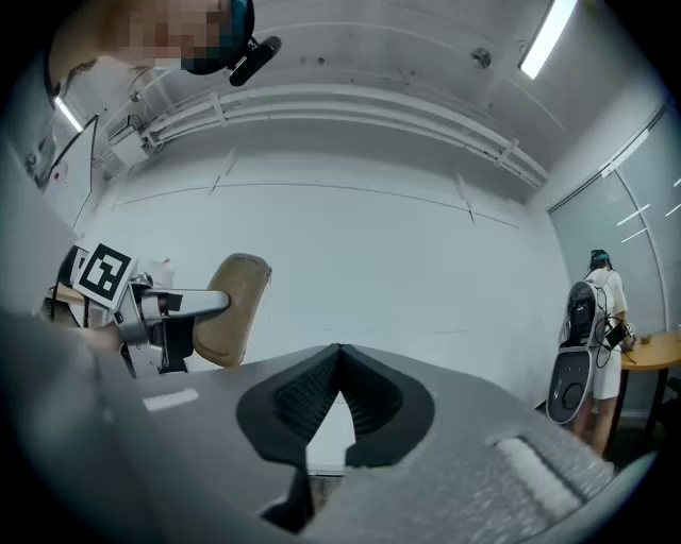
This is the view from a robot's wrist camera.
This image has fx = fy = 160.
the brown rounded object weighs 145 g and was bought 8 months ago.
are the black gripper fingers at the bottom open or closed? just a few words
closed, tips touching
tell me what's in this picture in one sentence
a fisheye view over a gripper's black fingers in a bright room, with another gripper holding a brown rounded object on the left and a person standing by a table on the right.
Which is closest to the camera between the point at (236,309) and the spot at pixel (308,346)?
the point at (236,309)
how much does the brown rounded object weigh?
the brown rounded object weighs 145 g.
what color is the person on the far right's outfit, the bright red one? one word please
white
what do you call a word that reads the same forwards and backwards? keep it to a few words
a palindrome
